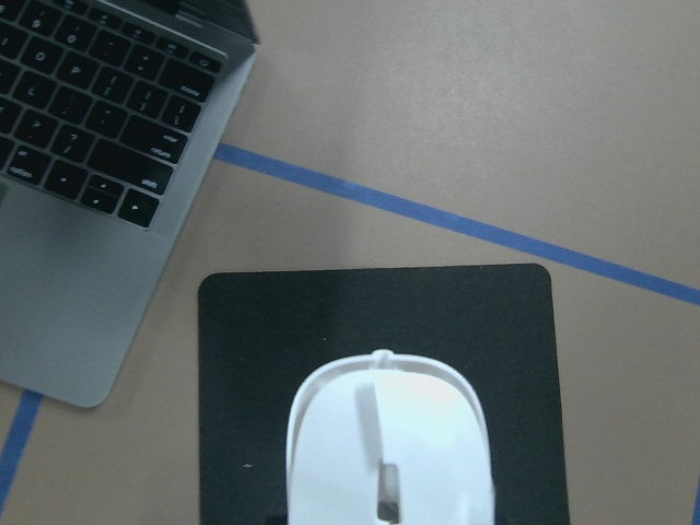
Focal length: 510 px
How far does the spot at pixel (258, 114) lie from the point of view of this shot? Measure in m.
0.289 m
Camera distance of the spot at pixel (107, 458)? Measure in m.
0.257 m
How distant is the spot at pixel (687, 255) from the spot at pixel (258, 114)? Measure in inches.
11.2 in
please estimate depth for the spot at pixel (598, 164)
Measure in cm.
32.3 cm
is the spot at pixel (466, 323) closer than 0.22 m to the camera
No
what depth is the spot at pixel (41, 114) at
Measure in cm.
26.0 cm
